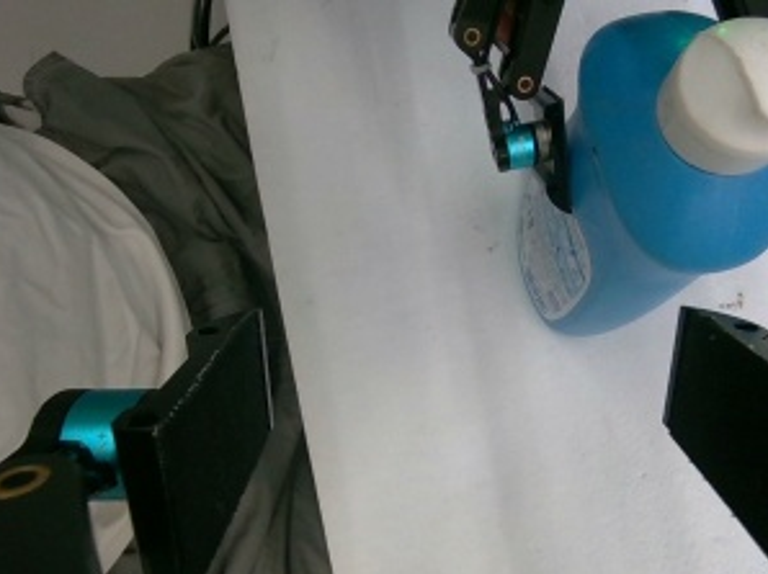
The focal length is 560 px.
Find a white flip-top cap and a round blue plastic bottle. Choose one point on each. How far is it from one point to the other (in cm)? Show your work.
White flip-top cap: at (746, 101), depth: about 11.7 cm
Round blue plastic bottle: at (668, 222), depth: about 14.7 cm
Offset in the image plane: about 2.1 cm
Depth offset = 14.7 - 11.7 = 3.0 cm
Distance = sqrt(offset in the image plane^2 + depth offset^2) = sqrt(2.1^2 + 3.0^2) = 3.7 cm
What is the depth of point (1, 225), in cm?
26.7
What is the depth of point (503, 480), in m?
0.296
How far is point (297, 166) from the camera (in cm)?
33.1
